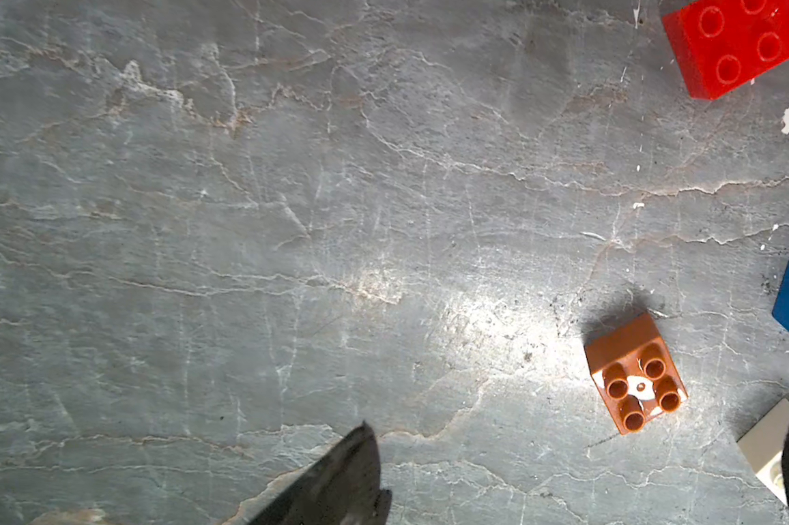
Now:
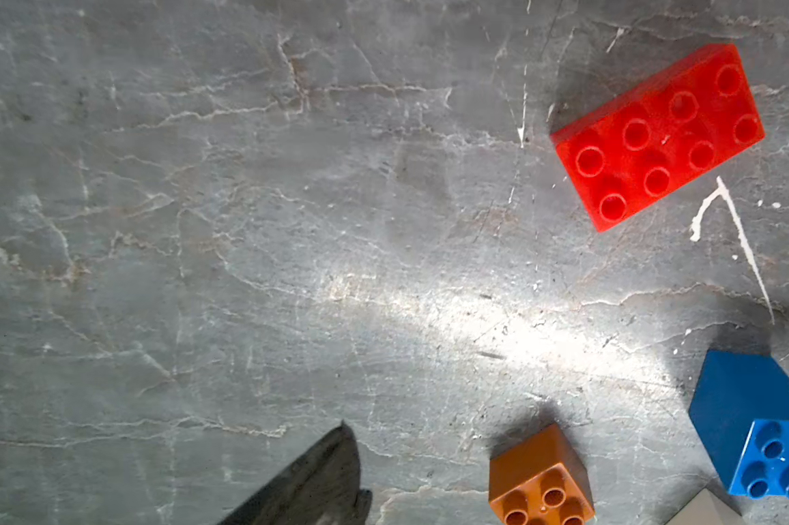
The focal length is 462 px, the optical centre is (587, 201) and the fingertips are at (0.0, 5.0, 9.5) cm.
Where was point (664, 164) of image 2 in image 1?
[776, 31]
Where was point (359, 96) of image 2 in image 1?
out of view
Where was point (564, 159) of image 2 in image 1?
[676, 35]
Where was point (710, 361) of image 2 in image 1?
out of view
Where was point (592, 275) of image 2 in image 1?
[690, 161]
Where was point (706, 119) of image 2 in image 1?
out of view
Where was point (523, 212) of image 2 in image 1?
[632, 92]
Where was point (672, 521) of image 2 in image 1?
[751, 432]
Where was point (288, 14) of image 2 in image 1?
out of view
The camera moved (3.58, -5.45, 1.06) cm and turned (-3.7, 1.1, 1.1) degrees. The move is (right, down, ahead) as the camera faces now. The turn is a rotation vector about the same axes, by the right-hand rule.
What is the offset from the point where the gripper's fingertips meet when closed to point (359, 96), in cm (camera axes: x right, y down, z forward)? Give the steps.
Match in image 1: out of view, so can't triangulate
Depth ≈ 14.4 cm
Right of the camera ≈ -7.1 cm
Down from the camera ≈ -3.1 cm
Offset = (right, down, depth) - fingertips = (-7.1, -3.1, 14.4) - (0.0, 5.0, 9.5) = (-7.1, -8.1, 4.9) cm
Between the fingers? no
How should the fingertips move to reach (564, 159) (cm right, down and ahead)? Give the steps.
Match in image 1: (676, 35)
Lens distortion: small
Corrected for the turn = (676, 35) rotated by (3.7, -1.1, -1.1) degrees = (665, -1)
Disparity in y = -1 - 159 = -160 px
Pixels from centre = -1 - 201 = -202 px
Depth = (focal length · move down - pixels from centre · move ahead) / disparity = (462 · (-5.45) - (-202) · 1.06) / (-160) = (-2517.9 - (-214.12)) / (-160) = -2303.78 / (-160) = 14.4 cm
Right of the camera = (x - centre x) · depth / focal length = (564 - 587) · 14.4 / 462 = -0.7 cm
Down from the camera = (y - centre y) · depth / focal length = (159 - 201) · 14.4 / 462 = -1.3 cm
Offset = (right, down, depth) - fingertips = (-0.7, -1.3, 14.4) - (0.0, 5.0, 9.5) = (-0.7, -6.3, 4.9) cm
Between the fingers? no
